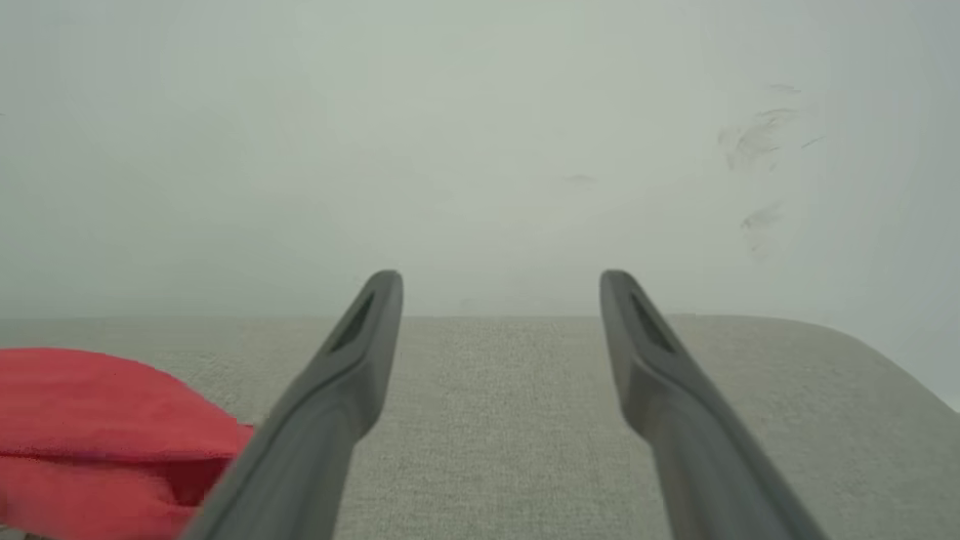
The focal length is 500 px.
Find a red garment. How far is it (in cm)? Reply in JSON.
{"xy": [59, 443], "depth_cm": 18.8}
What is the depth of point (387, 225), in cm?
59.7
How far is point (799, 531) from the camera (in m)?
0.06
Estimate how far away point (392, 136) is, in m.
0.55
